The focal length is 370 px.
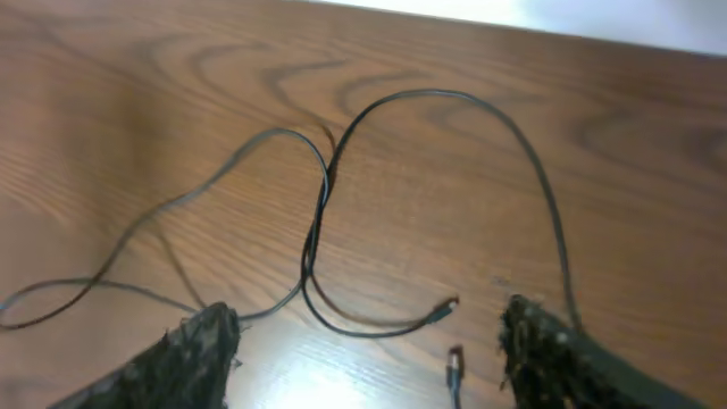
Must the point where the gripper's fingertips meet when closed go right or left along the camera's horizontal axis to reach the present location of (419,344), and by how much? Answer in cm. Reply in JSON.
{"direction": "right", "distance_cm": 5.7}

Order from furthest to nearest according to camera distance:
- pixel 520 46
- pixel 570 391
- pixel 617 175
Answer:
pixel 520 46, pixel 617 175, pixel 570 391

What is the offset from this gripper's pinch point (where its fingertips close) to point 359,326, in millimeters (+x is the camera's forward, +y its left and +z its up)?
(272, 0, -88)

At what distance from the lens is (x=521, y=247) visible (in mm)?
339

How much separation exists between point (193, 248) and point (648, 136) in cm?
47.3

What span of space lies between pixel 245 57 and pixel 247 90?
4.2 cm

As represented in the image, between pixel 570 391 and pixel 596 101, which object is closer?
pixel 570 391

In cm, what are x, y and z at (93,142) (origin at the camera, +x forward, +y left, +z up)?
(48.5, 35.4, 8.0)

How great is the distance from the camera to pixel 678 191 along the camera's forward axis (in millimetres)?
313

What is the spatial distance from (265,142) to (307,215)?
0.100 meters

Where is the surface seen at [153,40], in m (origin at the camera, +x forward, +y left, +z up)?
(0.482, 0.272, 0.215)

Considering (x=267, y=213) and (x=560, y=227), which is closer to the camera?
(x=560, y=227)

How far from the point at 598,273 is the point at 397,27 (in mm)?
312

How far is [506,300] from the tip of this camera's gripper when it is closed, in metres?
0.282

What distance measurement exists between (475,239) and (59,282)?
515 mm

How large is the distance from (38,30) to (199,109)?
1.066 feet

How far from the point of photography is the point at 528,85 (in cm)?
35.6

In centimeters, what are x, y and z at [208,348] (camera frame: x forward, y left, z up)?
(8.3, 3.4, -3.3)

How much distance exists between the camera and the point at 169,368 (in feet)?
0.222

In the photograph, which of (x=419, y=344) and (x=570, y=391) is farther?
(x=419, y=344)

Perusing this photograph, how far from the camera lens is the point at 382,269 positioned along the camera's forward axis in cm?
36.9

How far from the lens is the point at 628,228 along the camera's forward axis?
31.9 centimetres

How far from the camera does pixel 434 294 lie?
0.353 meters

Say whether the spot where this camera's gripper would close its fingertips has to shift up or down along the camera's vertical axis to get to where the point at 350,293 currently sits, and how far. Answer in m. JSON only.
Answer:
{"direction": "down", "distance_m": 0.057}

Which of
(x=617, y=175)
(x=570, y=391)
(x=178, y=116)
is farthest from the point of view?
(x=178, y=116)

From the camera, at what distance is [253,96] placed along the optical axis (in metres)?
0.432

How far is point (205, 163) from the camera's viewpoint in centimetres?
43.7
